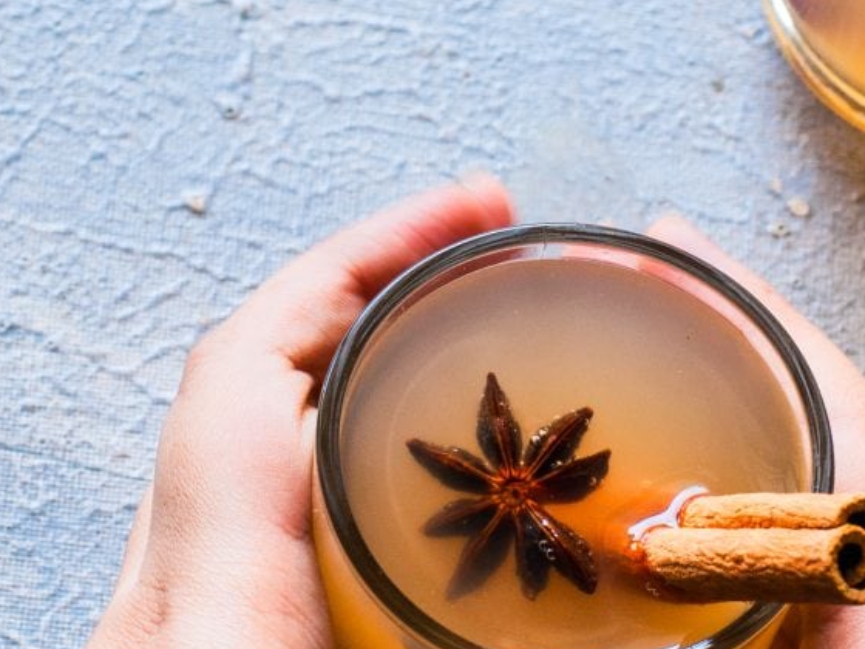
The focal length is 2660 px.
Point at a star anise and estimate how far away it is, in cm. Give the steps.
Position in the image: (516, 496)
Endpoints: (493, 374), (530, 597)
Apparent span = √((530 − 493)² + (597 − 374)²) = 226 px
True span ≈ 3.5 cm
Depth = focal length × true span / apparent span = 2660 × 3.5 / 226 = 41.2 cm
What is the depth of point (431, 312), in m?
0.420
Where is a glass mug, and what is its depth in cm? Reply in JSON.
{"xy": [555, 629], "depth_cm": 40.5}
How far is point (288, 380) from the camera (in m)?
0.465
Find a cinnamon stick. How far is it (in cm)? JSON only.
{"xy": [771, 547], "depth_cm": 37.1}
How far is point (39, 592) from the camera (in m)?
0.501
